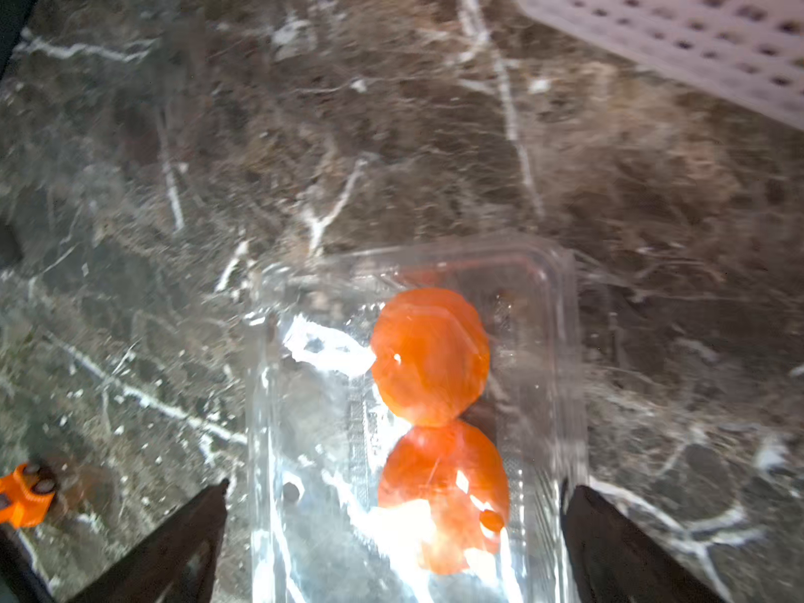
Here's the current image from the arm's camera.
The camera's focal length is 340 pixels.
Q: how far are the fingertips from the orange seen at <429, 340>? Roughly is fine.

Close to 6 centimetres.

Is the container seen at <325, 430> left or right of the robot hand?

Going by the photo, left.

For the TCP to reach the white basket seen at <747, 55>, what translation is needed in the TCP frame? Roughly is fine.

Estimate: 14 centimetres right, 11 centimetres up and 11 centimetres forward.

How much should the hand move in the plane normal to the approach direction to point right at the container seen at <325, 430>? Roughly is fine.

The sideways and vertical offset from the gripper's axis to the container seen at <325, 430> is 4 centimetres left and 7 centimetres down.

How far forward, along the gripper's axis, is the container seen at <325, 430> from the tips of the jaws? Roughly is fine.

About 9 centimetres.

